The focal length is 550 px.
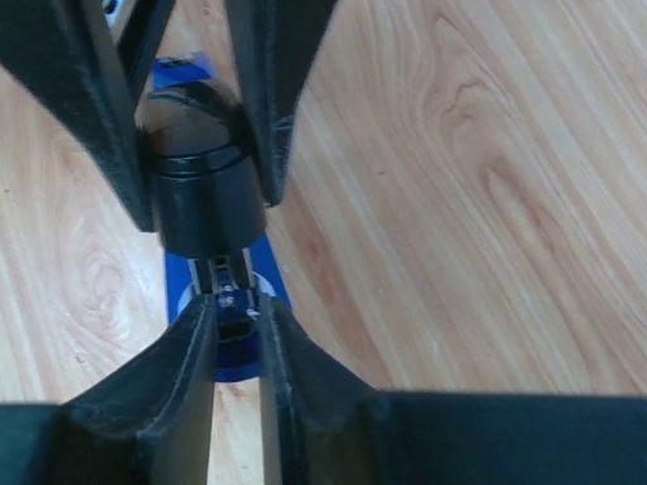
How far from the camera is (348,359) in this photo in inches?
9.90

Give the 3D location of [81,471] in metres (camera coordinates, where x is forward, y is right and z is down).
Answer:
(0.037, -0.017, 0.017)

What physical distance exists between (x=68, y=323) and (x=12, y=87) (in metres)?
0.132

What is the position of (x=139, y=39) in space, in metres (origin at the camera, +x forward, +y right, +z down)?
(0.110, -0.038, -0.042)

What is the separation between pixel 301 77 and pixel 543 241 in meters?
0.195

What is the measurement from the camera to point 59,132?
0.267m

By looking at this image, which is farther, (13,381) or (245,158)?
(13,381)

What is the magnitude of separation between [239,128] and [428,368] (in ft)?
0.551

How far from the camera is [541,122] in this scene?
28.2 cm

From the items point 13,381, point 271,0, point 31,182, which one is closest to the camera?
point 271,0

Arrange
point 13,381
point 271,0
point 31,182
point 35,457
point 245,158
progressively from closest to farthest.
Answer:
1. point 35,457
2. point 271,0
3. point 245,158
4. point 13,381
5. point 31,182

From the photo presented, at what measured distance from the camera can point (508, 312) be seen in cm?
26.1

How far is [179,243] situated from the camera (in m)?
0.124

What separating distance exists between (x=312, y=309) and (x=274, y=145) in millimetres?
143

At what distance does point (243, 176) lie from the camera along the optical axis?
0.398 feet

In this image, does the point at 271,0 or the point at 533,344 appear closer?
the point at 271,0

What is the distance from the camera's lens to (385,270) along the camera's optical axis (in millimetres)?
262

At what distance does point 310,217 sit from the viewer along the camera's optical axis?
0.265 m

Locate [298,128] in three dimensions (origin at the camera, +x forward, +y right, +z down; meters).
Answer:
(0.275, -0.013, -0.056)

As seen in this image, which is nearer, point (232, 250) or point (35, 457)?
point (35, 457)

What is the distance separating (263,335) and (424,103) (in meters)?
0.199

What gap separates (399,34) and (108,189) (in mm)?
167

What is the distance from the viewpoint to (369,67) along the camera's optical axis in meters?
0.284
